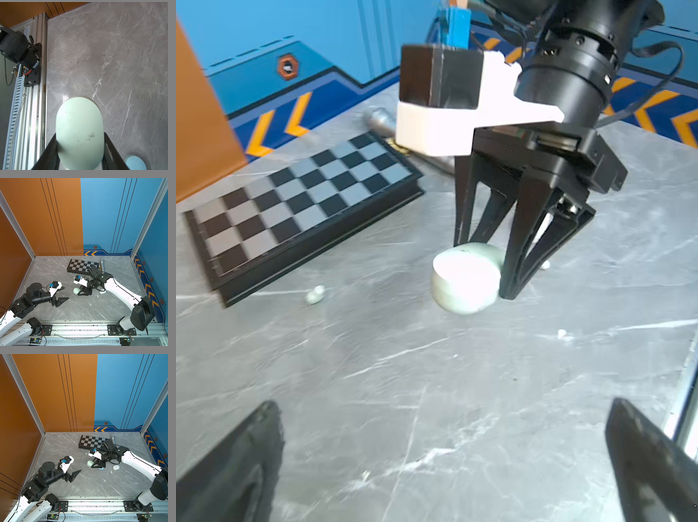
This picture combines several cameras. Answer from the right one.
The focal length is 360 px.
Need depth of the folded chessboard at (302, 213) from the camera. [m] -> Around 0.504 meters.
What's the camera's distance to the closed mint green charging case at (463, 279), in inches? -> Around 8.4 inches.
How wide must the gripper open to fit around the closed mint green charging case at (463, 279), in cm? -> Around 4.3 centimeters.
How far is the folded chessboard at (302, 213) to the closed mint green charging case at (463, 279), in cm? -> Around 36.3 centimeters.
